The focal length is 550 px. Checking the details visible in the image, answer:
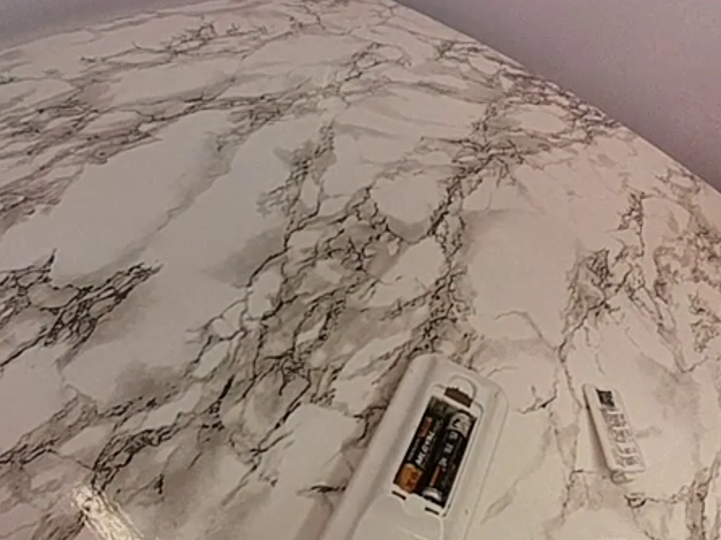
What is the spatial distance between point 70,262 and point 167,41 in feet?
0.966

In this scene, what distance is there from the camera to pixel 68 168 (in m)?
0.298

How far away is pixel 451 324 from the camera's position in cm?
28.1

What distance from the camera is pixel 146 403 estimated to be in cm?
20.7

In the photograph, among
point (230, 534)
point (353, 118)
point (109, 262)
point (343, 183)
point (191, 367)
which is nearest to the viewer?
point (230, 534)

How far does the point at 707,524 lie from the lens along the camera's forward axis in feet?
0.728

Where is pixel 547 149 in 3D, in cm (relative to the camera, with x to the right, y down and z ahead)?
(17.0, -11.1, 47.2)

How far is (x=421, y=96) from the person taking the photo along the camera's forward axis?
0.481 meters

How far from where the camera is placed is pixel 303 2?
61.4cm

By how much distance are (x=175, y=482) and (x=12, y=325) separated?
0.108m

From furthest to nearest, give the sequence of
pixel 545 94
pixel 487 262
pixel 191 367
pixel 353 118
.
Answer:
1. pixel 545 94
2. pixel 353 118
3. pixel 487 262
4. pixel 191 367

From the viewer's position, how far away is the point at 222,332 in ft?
0.798

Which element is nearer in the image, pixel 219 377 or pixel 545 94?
pixel 219 377

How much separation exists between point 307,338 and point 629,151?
457 millimetres

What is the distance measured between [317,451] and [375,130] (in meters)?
0.271

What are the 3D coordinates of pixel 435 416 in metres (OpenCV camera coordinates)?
(0.031, 0.059, 0.215)

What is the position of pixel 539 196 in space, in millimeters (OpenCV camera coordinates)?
(138, -58, 405)

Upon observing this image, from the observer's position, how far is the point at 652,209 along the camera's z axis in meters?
0.450

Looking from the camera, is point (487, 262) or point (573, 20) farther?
point (573, 20)

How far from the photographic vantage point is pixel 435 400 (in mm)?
220

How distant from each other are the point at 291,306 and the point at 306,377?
0.137 feet

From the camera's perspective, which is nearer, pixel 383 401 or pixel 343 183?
pixel 383 401

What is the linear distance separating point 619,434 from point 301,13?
1.765ft
